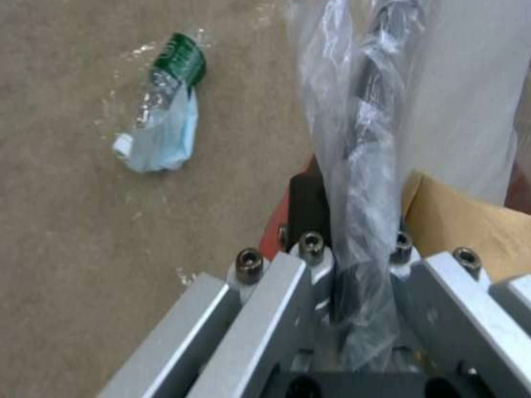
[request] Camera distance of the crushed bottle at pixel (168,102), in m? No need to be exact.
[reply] 0.40
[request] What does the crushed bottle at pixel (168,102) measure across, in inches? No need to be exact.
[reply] 3
